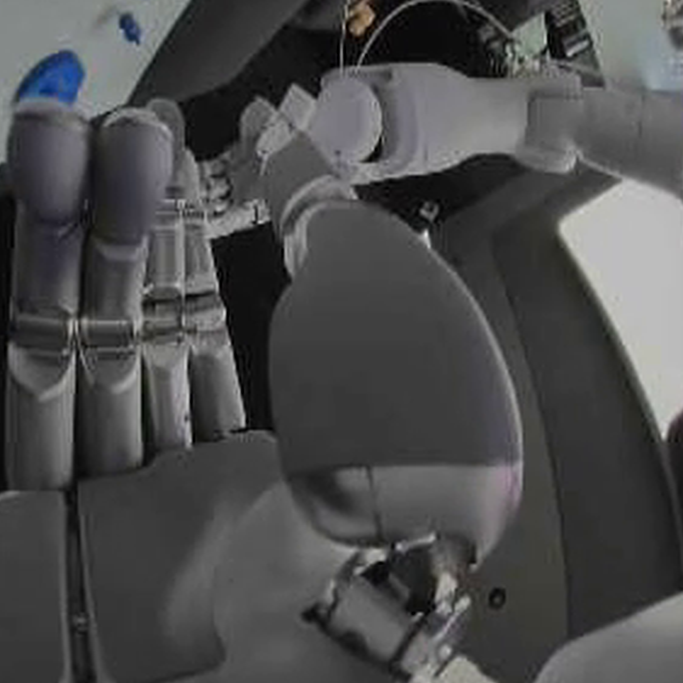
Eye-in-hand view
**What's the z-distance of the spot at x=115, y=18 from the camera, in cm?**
Approximately 15.3 cm.

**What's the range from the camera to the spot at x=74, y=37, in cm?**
13.1 cm from the camera.

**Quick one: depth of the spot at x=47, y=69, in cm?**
It's roughly 12.3 cm from the lens.

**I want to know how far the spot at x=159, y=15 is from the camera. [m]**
Its depth is about 0.203 m.

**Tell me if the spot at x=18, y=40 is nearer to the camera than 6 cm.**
no

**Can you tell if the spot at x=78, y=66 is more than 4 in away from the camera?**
yes

